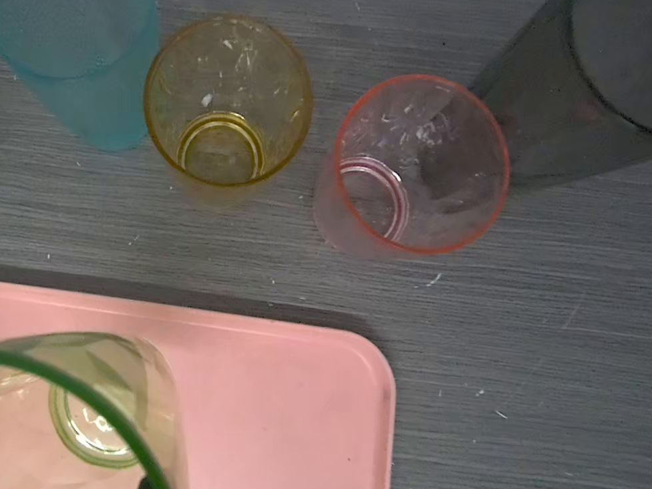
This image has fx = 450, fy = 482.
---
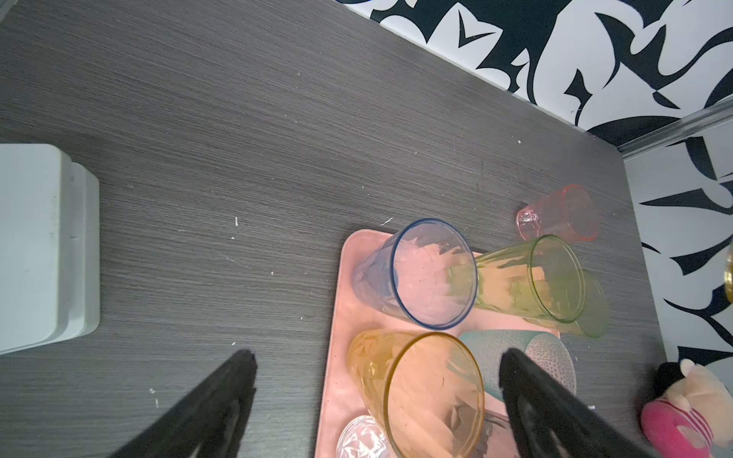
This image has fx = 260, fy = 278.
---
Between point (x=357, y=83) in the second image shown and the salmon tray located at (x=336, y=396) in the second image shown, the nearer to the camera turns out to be the salmon tray located at (x=336, y=396) in the second image shown.
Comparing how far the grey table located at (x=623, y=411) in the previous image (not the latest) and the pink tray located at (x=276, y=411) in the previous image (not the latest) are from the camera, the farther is the grey table.
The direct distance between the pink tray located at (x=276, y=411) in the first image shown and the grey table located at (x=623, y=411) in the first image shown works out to 8.8 inches.
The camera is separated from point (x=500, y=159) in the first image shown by 9.8 inches.
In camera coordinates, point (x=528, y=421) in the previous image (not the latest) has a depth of 13.1 inches.
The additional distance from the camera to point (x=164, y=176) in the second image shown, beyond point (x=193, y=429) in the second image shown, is 8.0 inches.
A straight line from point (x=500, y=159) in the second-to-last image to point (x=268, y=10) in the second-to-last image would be 7.5 inches long.
